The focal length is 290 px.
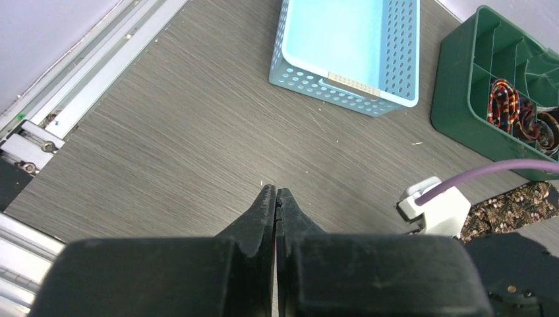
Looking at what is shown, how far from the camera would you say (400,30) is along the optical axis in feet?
1.52

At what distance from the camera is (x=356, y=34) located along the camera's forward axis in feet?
1.62

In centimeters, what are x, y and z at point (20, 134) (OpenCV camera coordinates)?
(-29.6, -3.0, 32.2)

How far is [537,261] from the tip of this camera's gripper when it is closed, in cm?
19.3

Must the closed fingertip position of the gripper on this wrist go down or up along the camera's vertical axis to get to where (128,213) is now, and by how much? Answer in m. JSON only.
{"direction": "down", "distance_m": 0.043}

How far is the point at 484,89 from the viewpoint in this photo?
1.590 ft

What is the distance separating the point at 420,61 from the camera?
536 millimetres

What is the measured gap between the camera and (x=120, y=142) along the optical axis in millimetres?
337

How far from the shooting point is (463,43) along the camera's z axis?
494 mm

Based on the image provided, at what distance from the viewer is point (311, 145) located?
0.42 metres

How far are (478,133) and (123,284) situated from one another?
0.56m

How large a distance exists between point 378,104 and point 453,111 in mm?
144

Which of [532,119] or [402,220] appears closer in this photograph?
[402,220]

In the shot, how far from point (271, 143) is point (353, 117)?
5.81 inches

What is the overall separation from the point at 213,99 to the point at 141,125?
0.10 m

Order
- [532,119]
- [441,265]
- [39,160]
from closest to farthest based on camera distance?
1. [441,265]
2. [39,160]
3. [532,119]

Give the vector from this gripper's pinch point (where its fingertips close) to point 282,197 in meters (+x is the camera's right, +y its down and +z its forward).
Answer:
(0.004, -0.001, -0.022)

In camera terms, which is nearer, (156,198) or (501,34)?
(156,198)

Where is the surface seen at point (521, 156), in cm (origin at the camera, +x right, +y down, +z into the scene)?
(42.0, -0.7, 48.7)

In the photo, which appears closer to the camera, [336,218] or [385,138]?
[336,218]

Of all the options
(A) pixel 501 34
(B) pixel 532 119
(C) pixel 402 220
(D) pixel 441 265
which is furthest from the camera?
(A) pixel 501 34

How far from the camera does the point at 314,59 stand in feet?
1.49

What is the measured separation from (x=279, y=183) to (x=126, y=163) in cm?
19.2

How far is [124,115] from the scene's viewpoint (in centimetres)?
34.4

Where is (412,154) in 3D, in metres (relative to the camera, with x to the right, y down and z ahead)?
(0.226, -0.010, 0.480)

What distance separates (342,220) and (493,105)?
356 millimetres

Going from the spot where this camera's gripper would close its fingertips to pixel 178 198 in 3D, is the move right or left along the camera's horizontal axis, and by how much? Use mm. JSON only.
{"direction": "left", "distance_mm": 120}
